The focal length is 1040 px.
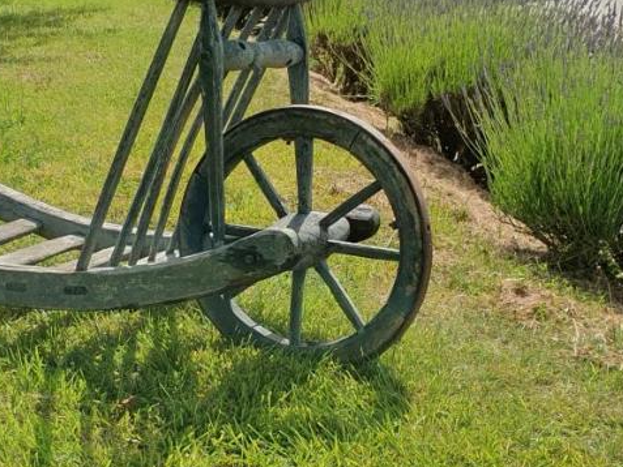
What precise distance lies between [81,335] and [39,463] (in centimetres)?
76

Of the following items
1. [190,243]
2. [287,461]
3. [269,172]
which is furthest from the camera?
[269,172]

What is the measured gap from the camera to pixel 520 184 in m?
4.22

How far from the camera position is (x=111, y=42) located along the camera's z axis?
892 centimetres

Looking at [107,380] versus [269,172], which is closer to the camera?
[107,380]

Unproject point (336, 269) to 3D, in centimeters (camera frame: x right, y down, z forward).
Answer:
(9, 13, 407)

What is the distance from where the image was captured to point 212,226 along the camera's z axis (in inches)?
120

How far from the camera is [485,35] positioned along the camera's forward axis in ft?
19.5

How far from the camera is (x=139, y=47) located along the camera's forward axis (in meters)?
8.69

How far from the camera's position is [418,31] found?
647cm

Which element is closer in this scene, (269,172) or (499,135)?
(499,135)

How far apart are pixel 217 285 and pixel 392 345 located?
21.6 inches

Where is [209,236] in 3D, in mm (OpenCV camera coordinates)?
(-320, 9, 3230)

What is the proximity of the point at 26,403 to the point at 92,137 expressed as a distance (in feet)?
10.1

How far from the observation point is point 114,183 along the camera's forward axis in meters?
2.86

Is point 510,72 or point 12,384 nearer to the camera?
point 12,384

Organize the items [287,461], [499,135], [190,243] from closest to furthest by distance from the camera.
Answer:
[287,461] → [190,243] → [499,135]

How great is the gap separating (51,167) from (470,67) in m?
2.38

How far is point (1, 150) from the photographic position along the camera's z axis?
5.36 meters

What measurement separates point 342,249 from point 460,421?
57 cm

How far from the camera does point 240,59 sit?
282 centimetres

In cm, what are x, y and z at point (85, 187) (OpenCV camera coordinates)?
(-107, -22, 483)

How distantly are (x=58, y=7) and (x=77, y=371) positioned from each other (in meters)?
8.75
